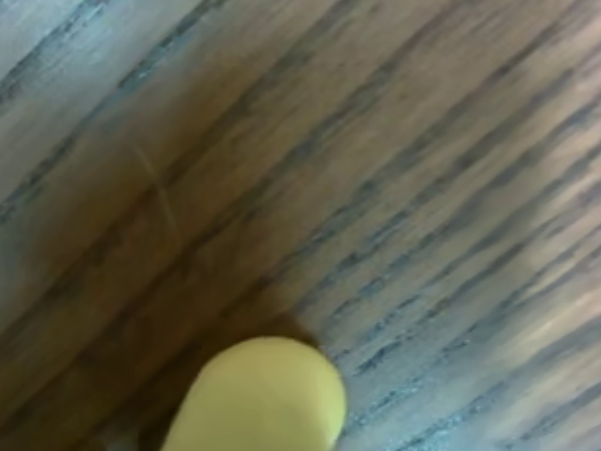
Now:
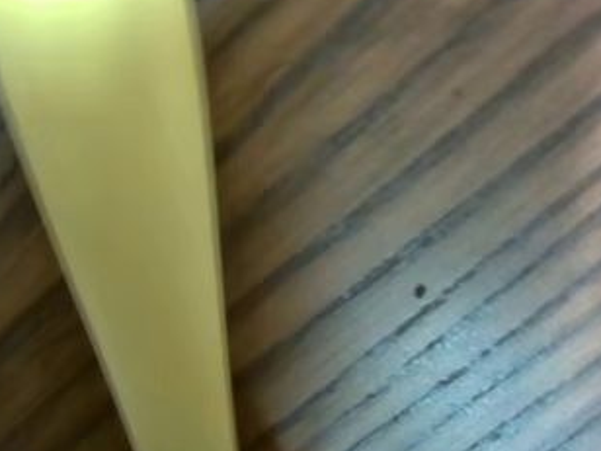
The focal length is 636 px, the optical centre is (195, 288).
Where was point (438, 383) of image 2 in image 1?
out of view
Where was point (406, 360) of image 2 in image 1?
out of view
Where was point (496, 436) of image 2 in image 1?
out of view
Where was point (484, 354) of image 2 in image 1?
out of view
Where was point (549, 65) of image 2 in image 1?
out of view
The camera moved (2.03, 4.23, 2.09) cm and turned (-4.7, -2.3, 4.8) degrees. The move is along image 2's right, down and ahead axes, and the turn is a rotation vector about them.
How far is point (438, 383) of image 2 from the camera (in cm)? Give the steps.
Match in image 1: out of view, so can't triangulate
Estimated depth ≈ 8.8 cm
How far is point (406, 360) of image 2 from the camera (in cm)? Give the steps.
Match in image 1: out of view, so can't triangulate
Estimated depth ≈ 8.7 cm
